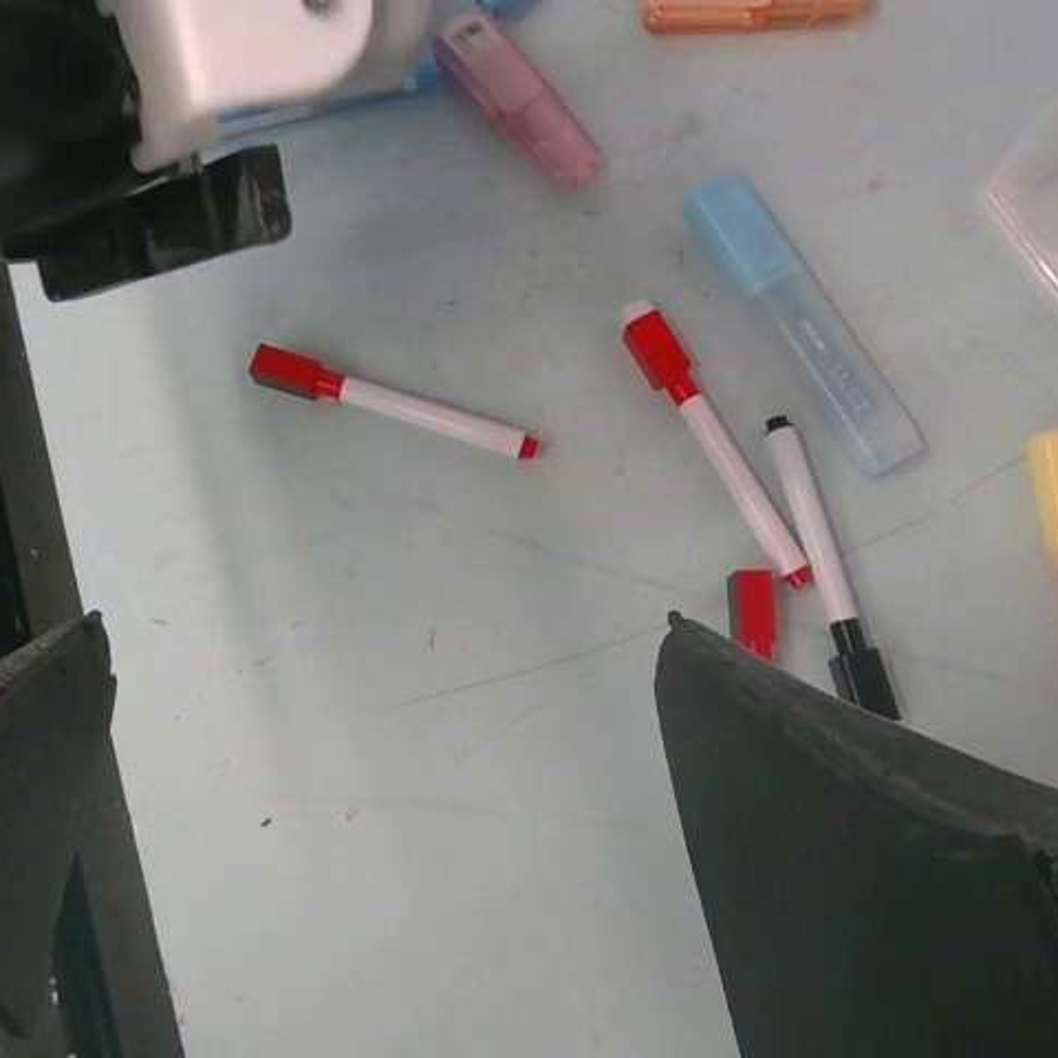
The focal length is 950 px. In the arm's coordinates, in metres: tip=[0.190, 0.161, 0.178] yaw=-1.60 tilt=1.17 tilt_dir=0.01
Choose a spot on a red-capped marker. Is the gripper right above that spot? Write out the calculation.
Red-capped marker: at (283, 369)
Spot straight below the gripper: (436, 723)
Gap right in the image ≈ -0.051 m
Gap up in the image ≈ 0.123 m
Image right, in the arm's axes = (cos(yaw), sin(yaw)) = (cos(-1.60), sin(-1.60)) = (-0.029, -1.000)
Image up, in the arm's axes = (-sin(yaw), cos(yaw)) = (1.000, -0.029)
Move = gap right * image right + gap up * image up = -0.051 * (-0.029, -1.000) + 0.123 * (1.000, -0.029) = (0.124, 0.047) m
New position = tip + move = (0.190, 0.161) + (0.124, 0.047) = (0.314, 0.208) m
Length of the move = sqrt(0.124^2 + 0.047^2) = 0.133 m
Lined up (within 0.02 m)? 0.133 >= 0.02, so no
